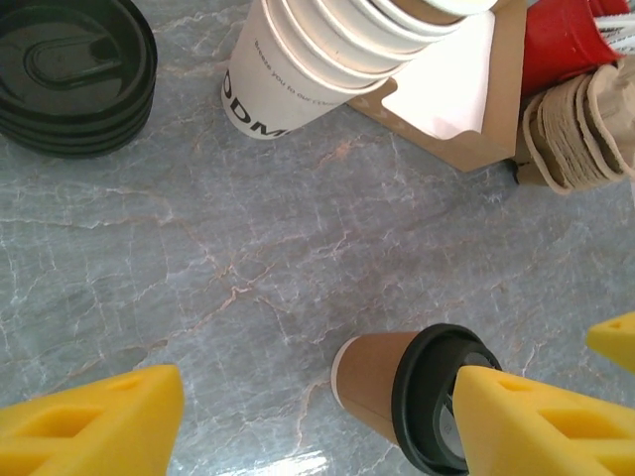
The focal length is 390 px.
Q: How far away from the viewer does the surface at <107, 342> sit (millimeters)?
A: around 230 millimeters
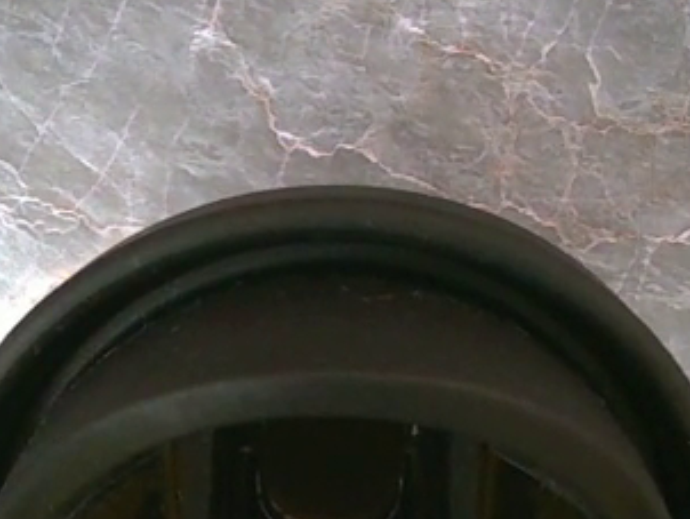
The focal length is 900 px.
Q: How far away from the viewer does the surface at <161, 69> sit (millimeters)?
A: around 177 millimeters
